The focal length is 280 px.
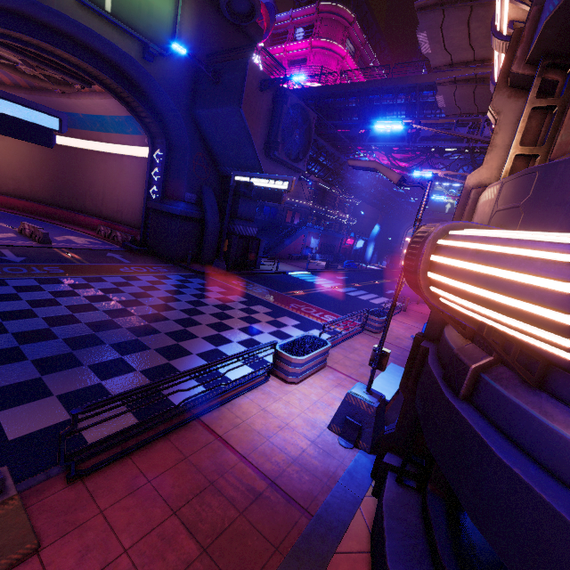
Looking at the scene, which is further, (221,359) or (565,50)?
(221,359)

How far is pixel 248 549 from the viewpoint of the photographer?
3.95 meters

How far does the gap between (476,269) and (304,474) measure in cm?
499

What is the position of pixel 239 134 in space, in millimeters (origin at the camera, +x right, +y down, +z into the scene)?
(-3063, -10021, 19031)

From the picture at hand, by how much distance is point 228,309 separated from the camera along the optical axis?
14.1 m

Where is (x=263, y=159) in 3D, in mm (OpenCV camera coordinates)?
(-1520, -8720, 19859)

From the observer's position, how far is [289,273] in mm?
27719

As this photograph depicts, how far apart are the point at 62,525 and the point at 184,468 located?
5.54 ft

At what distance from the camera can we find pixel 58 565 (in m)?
3.38

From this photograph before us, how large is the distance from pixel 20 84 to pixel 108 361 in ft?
105

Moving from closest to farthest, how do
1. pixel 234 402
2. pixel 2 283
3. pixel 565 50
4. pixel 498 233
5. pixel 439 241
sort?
pixel 498 233
pixel 439 241
pixel 565 50
pixel 234 402
pixel 2 283

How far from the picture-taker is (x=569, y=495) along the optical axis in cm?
200

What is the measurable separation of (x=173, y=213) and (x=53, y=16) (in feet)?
36.3

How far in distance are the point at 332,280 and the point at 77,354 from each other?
24591 mm

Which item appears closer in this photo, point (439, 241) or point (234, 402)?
point (439, 241)

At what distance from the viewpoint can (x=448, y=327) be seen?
4473 millimetres

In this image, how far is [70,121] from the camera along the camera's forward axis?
2714cm

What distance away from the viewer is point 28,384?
640cm

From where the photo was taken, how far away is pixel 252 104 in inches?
700

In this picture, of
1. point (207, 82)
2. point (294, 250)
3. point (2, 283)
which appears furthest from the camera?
point (294, 250)

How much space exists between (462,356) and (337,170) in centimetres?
3164

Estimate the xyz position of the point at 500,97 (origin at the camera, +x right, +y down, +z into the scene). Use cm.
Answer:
(313, -272, 414)

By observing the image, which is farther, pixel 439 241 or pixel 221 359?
pixel 221 359
